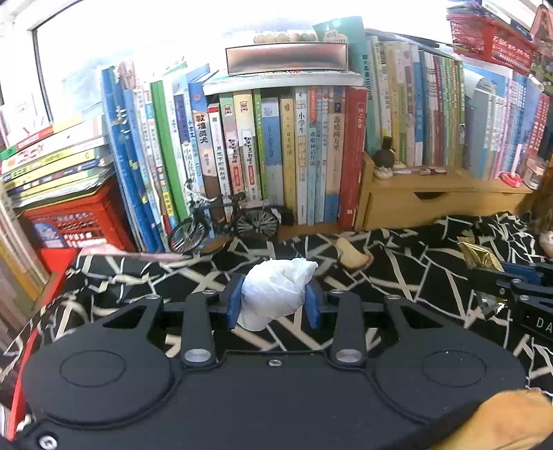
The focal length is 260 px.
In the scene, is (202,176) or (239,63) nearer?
(239,63)

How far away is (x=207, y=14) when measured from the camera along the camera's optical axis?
0.43 metres

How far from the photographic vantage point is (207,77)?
29.5 cm

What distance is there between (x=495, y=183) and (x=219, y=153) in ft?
1.71

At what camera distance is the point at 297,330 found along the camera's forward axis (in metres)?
0.28

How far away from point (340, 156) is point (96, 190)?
352mm

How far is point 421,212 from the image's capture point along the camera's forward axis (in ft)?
1.27

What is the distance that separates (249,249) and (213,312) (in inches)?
11.16

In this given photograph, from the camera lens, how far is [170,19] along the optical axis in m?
0.42

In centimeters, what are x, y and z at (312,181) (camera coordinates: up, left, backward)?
(5.7, -5.7, -39.5)

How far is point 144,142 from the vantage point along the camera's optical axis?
297 mm

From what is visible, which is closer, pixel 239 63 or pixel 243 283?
pixel 243 283

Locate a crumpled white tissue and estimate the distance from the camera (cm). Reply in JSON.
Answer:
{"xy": [277, 294], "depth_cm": 12.9}

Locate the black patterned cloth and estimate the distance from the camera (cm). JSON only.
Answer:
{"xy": [415, 277], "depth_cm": 33.1}

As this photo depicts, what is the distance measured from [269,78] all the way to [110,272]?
339 millimetres

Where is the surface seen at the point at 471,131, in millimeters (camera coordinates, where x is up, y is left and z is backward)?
(160, -365, -358)

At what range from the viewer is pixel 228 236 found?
0.39 meters

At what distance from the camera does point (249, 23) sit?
449 millimetres

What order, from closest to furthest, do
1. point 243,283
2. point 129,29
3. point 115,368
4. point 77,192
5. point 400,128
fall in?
point 115,368, point 243,283, point 77,192, point 400,128, point 129,29
